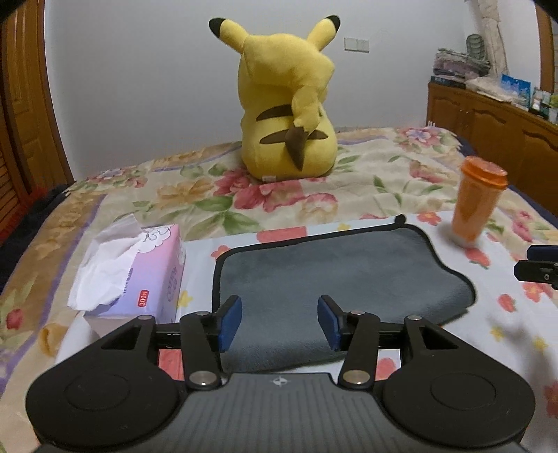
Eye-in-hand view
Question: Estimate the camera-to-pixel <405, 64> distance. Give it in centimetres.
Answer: 130 centimetres

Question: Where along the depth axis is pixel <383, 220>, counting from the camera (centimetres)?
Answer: 41 centimetres

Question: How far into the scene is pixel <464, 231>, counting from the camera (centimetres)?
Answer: 33 centimetres

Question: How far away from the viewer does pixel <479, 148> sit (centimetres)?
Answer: 114 centimetres

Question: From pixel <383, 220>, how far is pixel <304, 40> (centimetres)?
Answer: 46 centimetres

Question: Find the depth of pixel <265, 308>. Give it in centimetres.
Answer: 26 centimetres

